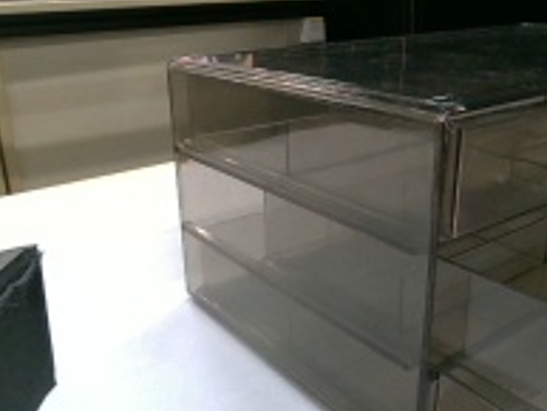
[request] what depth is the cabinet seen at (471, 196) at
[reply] 15.4 cm
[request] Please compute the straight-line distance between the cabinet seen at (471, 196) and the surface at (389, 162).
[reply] 2.2 cm
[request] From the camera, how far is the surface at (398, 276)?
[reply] 16.4 cm
